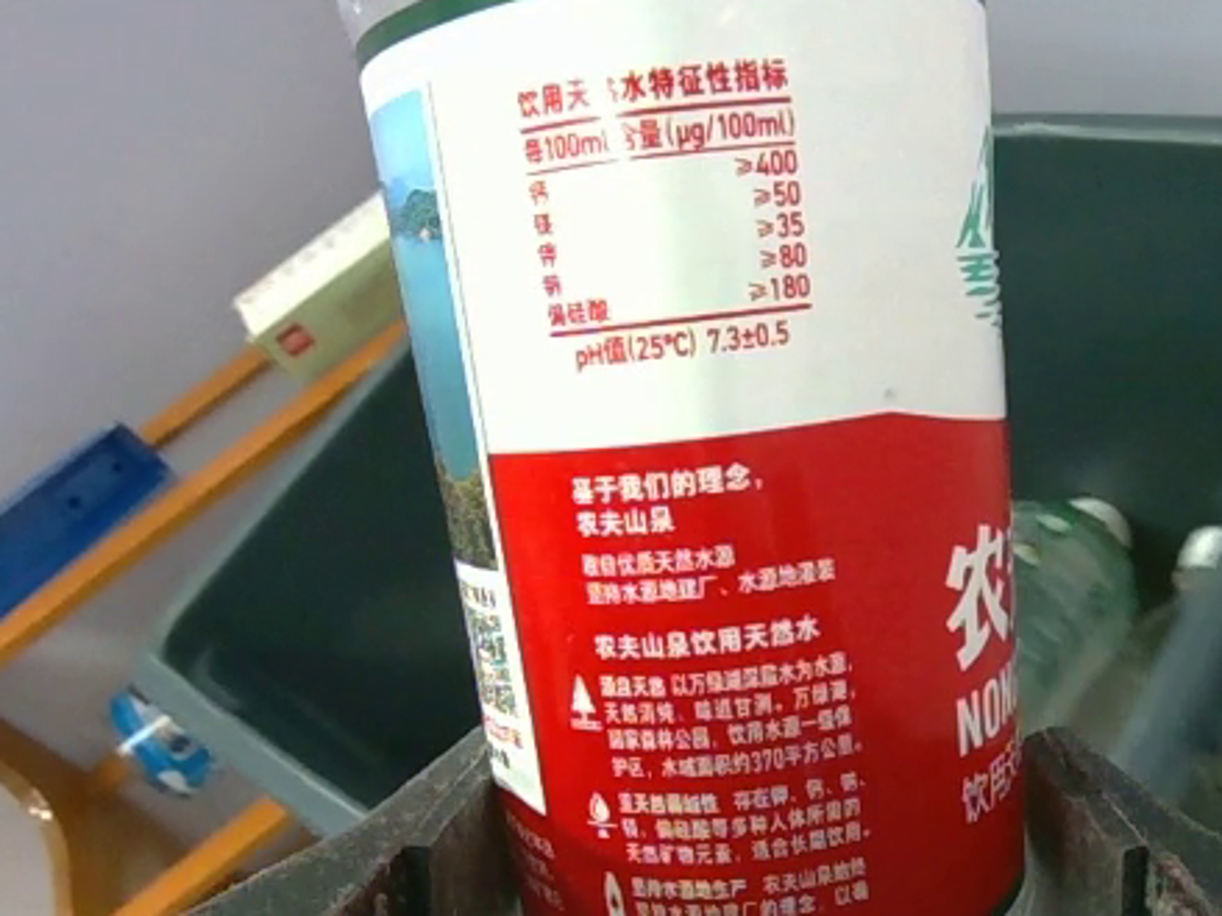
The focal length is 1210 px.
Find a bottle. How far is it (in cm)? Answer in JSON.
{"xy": [691, 199], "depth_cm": 9.3}
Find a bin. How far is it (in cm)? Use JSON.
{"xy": [1206, 240], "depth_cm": 33.6}
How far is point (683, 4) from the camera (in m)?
0.090
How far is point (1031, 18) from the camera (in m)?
0.384
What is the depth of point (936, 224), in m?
0.102
